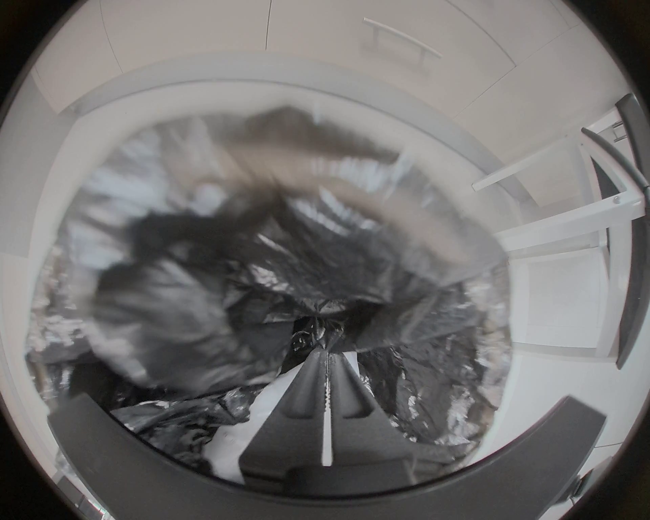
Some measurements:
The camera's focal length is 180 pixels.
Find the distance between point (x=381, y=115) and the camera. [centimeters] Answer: 38.4 centimeters
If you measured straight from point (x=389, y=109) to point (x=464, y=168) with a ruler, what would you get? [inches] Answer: 13.2 inches
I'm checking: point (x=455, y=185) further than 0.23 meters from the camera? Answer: yep
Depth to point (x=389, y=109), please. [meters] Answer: 0.375 meters
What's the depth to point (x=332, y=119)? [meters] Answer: 0.330 meters
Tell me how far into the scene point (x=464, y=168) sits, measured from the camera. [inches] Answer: 18.4 inches
